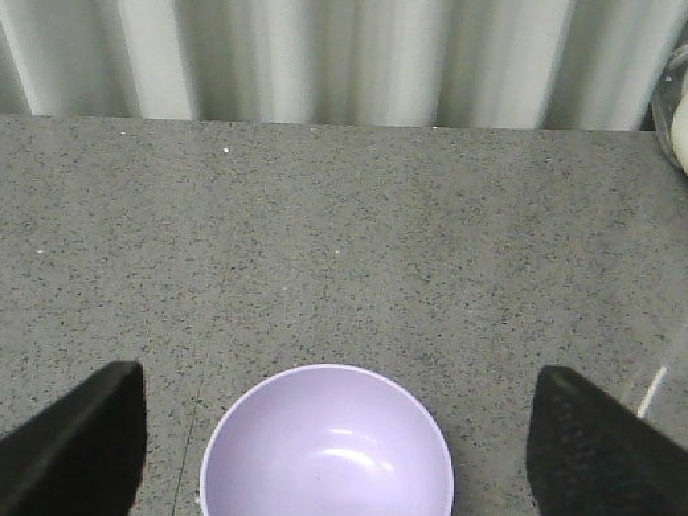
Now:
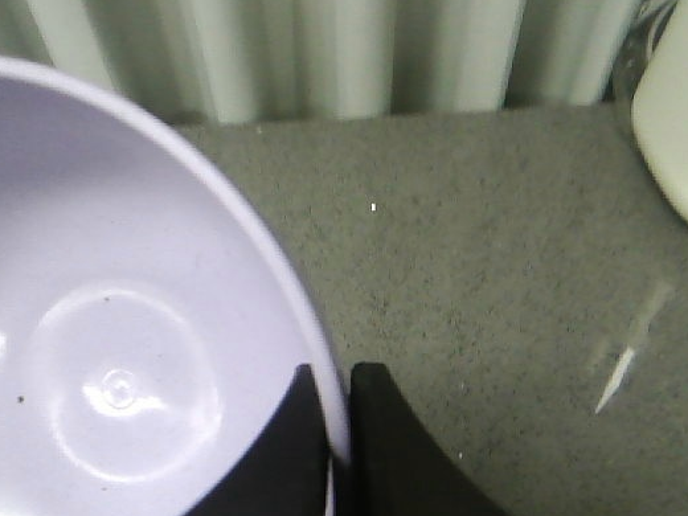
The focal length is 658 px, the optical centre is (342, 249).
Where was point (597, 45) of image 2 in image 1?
[637, 72]
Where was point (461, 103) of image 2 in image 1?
[505, 121]
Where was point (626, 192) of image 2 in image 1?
[667, 201]
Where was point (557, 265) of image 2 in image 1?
[600, 256]
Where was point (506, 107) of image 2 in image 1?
[546, 127]
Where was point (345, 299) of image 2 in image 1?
[390, 269]
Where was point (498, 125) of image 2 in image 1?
[540, 139]
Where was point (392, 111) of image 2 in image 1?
[438, 124]
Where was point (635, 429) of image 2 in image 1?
[683, 401]
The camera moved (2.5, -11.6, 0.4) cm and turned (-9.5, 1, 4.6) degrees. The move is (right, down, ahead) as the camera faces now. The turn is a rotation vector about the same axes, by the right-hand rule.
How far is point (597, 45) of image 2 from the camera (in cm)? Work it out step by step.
In image 1: (637, 72)
Lens distortion: small
With the camera's turn undone = (637, 72) rotated by (9.5, -1, -4.6) degrees = (621, -74)
Parallax in y = -74 − 45 = -119 px
Pixels from centre = -74 − 249 = -323 px
Depth = (focal length × move down − pixels from centre × move ahead) ÷ parallax = (658 × (-11.6) − (-323) × 0.4) ÷ (-119) = (-7632.8 − (-129.2)) ÷ (-119) = -7503.6 ÷ (-119) = 63.1 cm
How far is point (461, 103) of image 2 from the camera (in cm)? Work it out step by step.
In image 1: (505, 121)
Lens distortion: small
With the camera's turn undone = (505, 121) rotated by (9.5, -1, -4.6) degrees = (485, -9)
Parallax in y = -9 − 103 = -112 px
Pixels from centre = -9 − 249 = -258 px
Depth = (focal length × move down − pixels from centre × move ahead) ÷ parallax = (658 × (-11.6) − (-258) × 0.4) ÷ (-112) = (-7632.8 − (-103.2)) ÷ (-112) = -7529.6 ÷ (-112) = 67.2 cm
